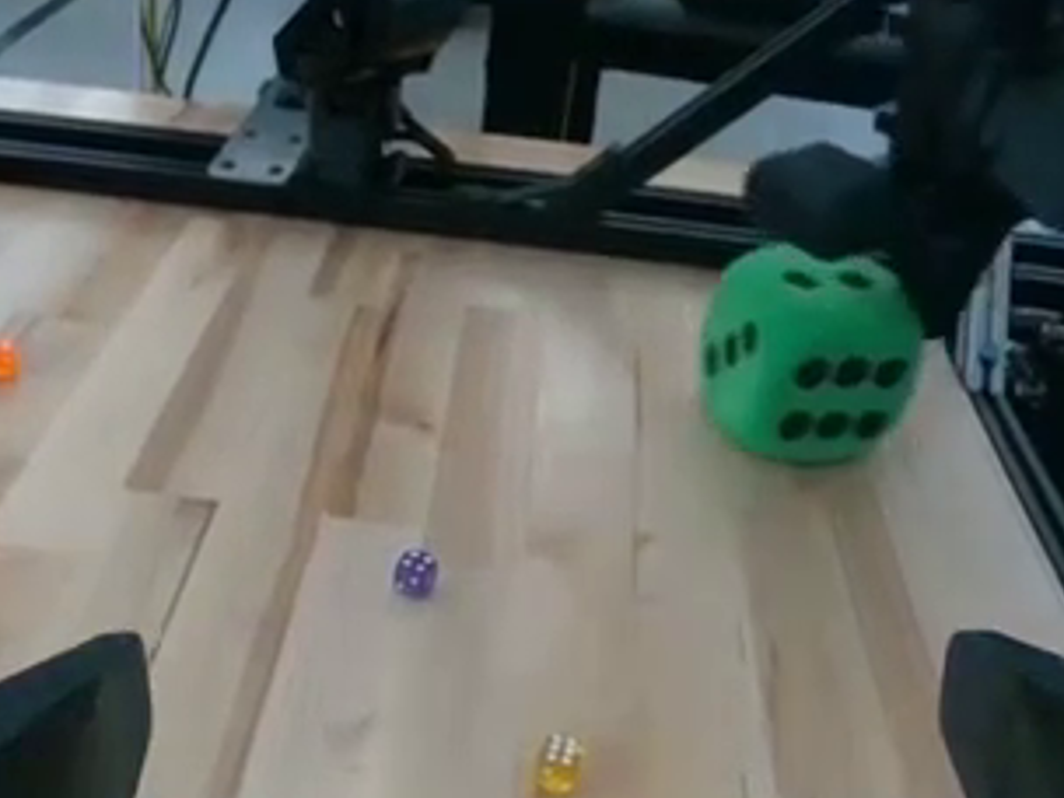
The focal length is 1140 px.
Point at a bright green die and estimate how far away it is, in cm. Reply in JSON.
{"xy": [810, 344], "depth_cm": 49.8}
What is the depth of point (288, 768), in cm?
37.3
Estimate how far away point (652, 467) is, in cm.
52.8
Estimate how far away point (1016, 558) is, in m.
0.50
